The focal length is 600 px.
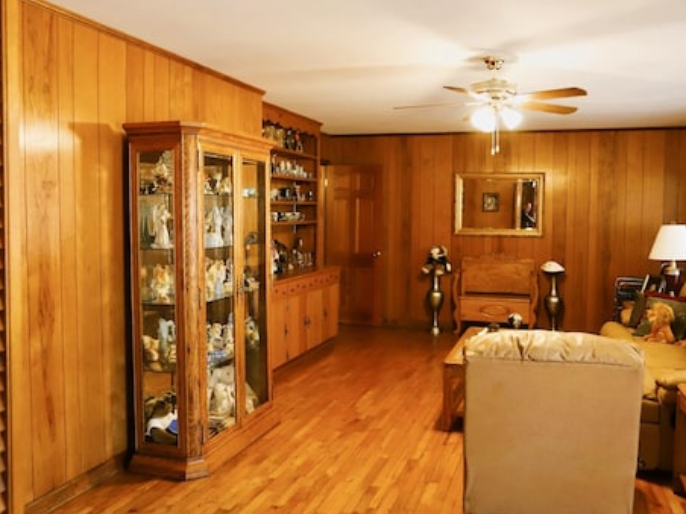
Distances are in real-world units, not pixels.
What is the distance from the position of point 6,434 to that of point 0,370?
0.12 meters

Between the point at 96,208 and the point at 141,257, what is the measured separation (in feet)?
1.16

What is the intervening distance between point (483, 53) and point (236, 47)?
144 cm

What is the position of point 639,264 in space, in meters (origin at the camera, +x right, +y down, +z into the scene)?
(3.27, 0.08, 6.38)

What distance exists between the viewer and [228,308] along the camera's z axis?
11.8 ft

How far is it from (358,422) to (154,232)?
1.87m

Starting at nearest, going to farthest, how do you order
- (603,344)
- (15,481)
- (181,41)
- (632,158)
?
(15,481), (603,344), (181,41), (632,158)

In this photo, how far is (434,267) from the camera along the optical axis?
22.7ft

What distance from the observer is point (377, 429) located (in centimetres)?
397

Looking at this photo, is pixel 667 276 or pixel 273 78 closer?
pixel 273 78

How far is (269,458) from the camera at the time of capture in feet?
11.6

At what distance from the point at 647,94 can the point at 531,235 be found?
7.91 ft

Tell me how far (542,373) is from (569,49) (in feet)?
6.49

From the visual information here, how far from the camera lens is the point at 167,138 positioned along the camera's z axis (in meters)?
3.20

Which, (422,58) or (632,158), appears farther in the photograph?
(632,158)

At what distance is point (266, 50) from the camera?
11.5 feet

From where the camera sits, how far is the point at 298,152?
235 inches

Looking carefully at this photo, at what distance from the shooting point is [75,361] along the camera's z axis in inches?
122

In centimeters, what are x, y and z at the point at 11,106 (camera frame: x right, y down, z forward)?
(-62, -28, 115)

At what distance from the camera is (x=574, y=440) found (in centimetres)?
235

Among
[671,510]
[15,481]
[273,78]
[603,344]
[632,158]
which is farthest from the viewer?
[632,158]

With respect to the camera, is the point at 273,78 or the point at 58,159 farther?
the point at 273,78

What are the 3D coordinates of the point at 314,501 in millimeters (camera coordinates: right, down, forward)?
(-135, 1210, 3024)
